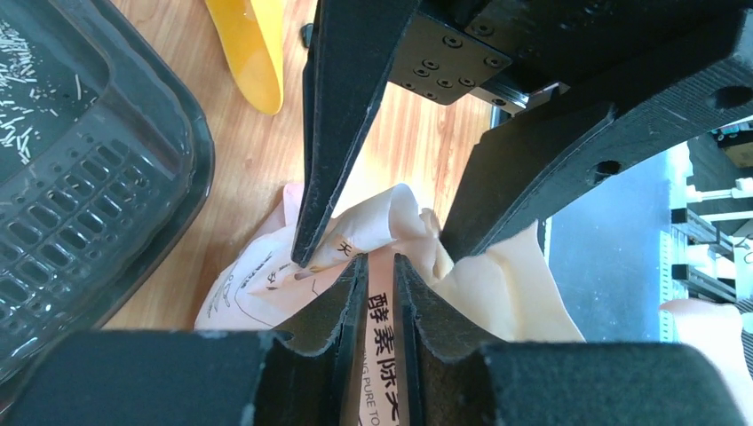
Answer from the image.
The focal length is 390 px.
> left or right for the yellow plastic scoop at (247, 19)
left
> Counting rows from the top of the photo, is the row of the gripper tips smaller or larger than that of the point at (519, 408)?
Smaller.
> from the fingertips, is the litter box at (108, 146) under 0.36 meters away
Yep.
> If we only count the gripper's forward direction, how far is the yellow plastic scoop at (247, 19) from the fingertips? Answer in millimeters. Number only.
211
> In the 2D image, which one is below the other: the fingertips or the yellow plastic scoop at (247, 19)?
The fingertips.
